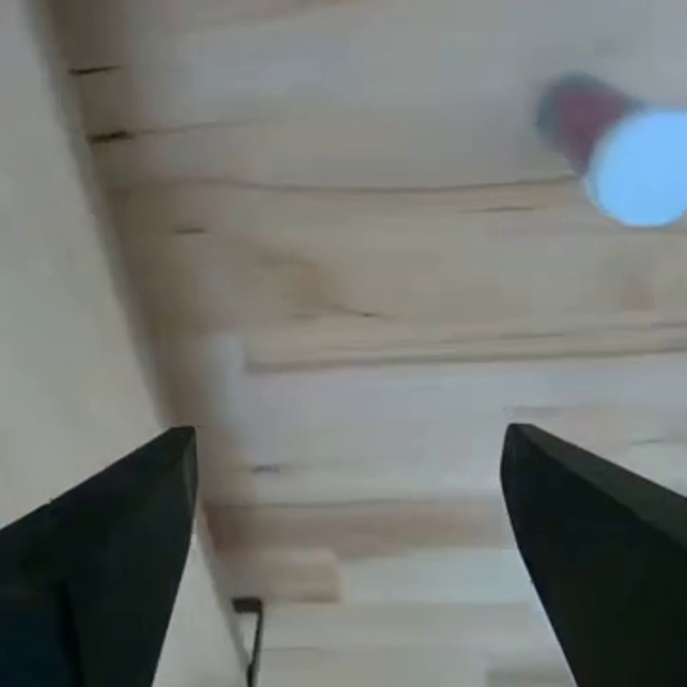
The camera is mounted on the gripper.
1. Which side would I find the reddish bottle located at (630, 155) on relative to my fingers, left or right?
right
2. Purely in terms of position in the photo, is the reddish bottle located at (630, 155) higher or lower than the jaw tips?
higher
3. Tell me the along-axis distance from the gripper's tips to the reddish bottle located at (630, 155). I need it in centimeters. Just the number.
4.8
